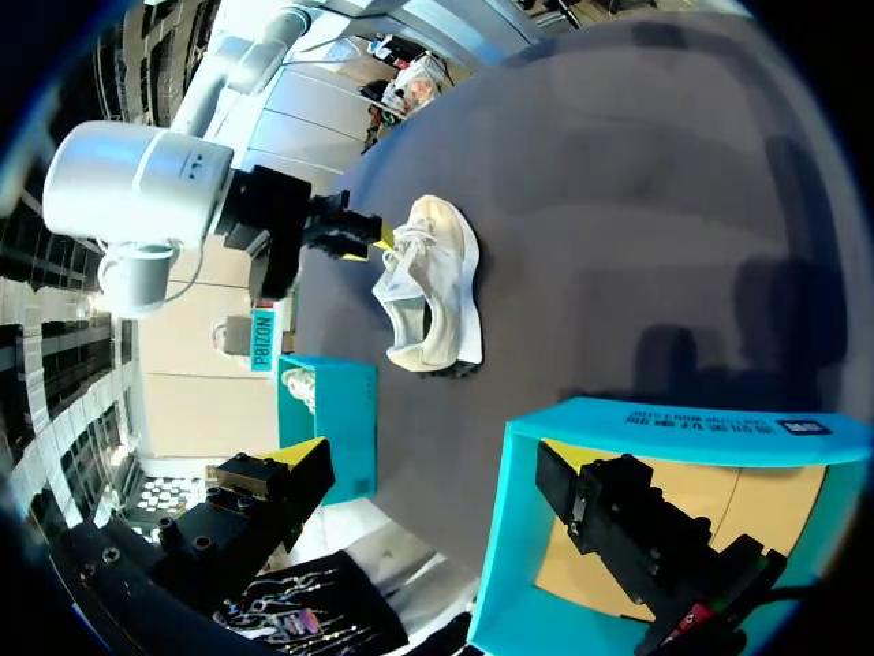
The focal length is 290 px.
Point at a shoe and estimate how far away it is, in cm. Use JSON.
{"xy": [424, 287], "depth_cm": 35.1}
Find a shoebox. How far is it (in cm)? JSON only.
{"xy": [344, 420], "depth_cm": 54.0}
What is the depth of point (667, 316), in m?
0.221
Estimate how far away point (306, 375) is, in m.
0.659
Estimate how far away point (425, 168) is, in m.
0.526
